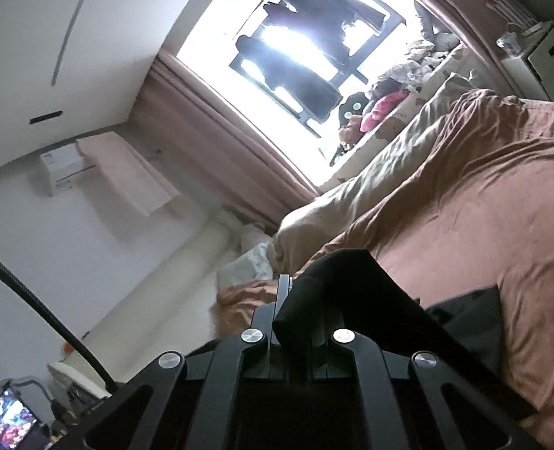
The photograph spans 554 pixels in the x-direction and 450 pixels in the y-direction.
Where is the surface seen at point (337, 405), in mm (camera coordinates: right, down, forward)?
(17, 55, 67)

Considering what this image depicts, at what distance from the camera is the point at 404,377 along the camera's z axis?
65 mm

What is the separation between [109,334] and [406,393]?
1.463 metres

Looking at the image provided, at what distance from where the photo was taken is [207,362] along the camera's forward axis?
0.076 metres

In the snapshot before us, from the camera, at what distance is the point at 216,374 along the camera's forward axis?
0.222ft

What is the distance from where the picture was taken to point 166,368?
2.62 inches

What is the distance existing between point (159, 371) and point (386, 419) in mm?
62

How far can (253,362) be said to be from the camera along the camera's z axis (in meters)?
0.079

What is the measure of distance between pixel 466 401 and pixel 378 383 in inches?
1.04

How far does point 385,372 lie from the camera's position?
64 millimetres

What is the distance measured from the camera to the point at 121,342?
1.112 meters

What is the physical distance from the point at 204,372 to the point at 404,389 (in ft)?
0.196

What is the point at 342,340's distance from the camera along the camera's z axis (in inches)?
3.18

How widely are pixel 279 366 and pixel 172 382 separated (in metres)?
0.033

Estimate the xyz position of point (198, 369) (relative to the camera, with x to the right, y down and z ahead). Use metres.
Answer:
(-0.025, 0.045, 0.073)

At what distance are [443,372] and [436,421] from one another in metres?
0.019

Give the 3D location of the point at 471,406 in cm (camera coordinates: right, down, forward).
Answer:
(4.9, 4.9, 4.5)

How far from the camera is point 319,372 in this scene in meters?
0.073
